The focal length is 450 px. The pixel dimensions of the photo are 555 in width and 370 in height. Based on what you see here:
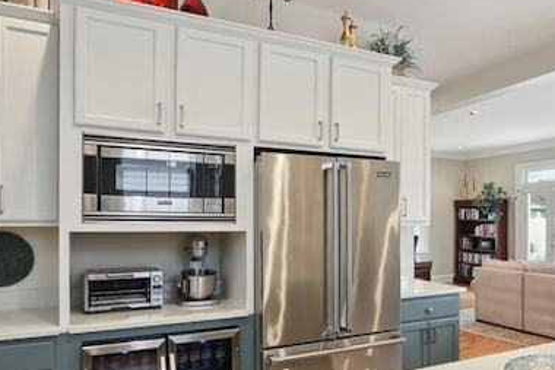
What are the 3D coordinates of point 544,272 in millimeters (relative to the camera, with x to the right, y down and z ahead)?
(3066, 1006, 4892)

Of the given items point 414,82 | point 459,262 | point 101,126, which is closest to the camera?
point 101,126

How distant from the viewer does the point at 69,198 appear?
2.25m

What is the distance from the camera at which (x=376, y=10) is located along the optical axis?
344 centimetres

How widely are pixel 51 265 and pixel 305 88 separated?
1774mm

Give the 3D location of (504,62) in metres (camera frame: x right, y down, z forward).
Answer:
(2.18, -1.17, 4.28)

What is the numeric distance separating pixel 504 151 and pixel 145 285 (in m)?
8.84

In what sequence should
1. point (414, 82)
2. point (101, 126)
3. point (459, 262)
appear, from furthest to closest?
1. point (459, 262)
2. point (414, 82)
3. point (101, 126)

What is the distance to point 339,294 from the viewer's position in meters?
2.58

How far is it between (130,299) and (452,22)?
3035mm

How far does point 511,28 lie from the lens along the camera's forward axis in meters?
3.58

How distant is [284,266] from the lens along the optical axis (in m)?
2.49

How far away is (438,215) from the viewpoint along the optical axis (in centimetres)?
976

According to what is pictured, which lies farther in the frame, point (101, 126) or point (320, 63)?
point (320, 63)

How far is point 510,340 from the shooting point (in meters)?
4.74

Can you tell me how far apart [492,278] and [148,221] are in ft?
15.3

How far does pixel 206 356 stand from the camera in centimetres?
249

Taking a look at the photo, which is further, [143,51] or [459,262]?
[459,262]

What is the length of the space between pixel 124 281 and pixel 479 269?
4.83 meters

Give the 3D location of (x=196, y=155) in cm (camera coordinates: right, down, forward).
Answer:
(-43, -15, 253)

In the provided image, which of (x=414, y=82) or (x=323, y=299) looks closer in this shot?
(x=323, y=299)

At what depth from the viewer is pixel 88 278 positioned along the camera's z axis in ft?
7.93

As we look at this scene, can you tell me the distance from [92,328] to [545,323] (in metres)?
4.70
